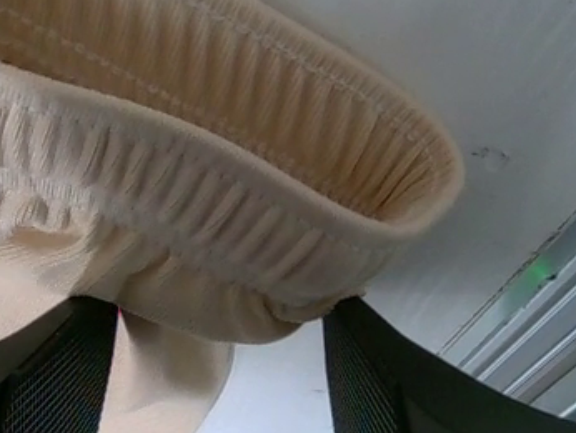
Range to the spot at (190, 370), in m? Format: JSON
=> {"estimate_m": 0.170}
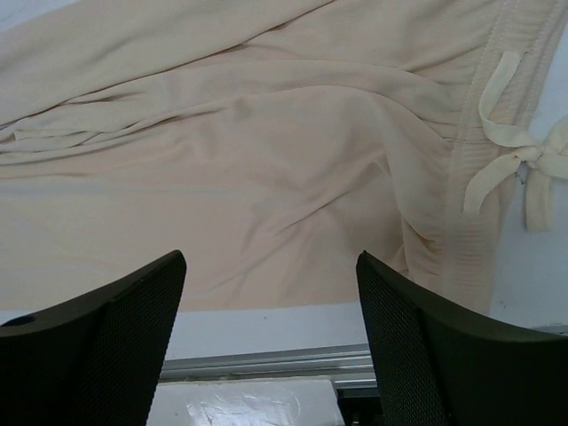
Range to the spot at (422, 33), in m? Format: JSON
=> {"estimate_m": 0.226}
